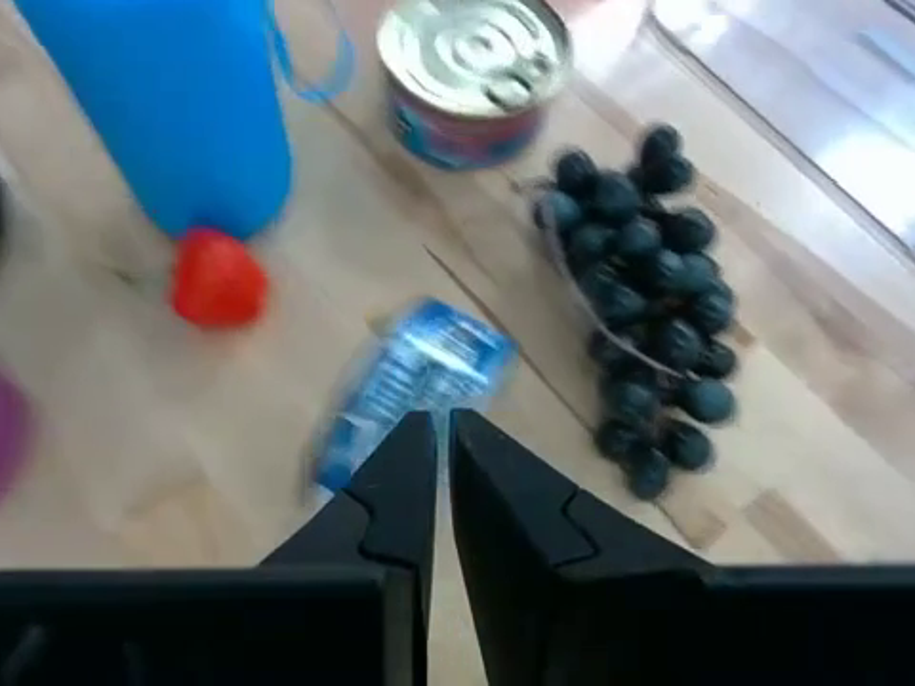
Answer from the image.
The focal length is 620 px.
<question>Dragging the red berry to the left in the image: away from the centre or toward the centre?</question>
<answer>away from the centre</answer>
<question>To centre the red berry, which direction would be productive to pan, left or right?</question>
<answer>left</answer>
